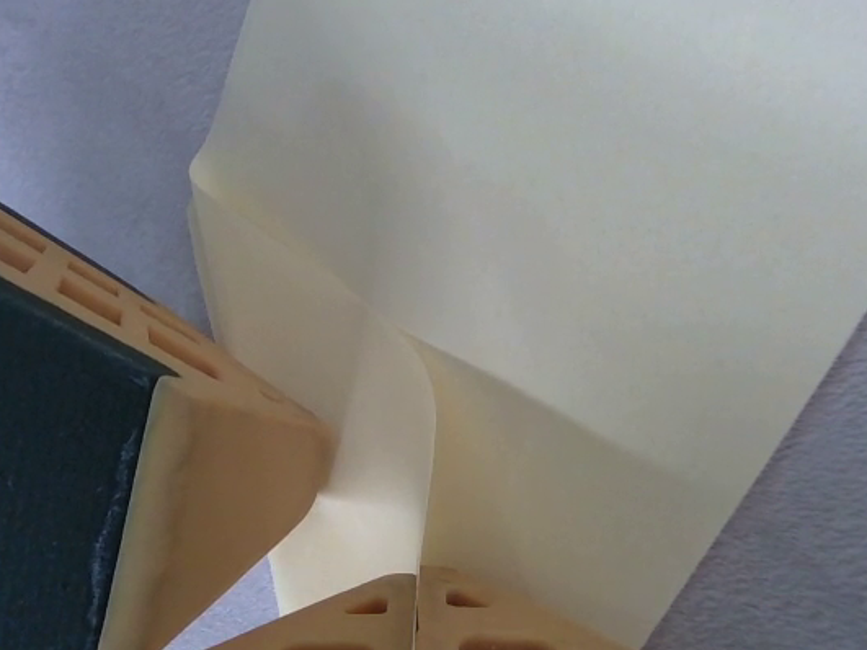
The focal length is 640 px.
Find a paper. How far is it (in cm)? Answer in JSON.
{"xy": [559, 237], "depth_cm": 8.2}
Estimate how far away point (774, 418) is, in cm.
7.1
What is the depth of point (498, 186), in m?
0.086
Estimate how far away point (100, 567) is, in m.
0.064
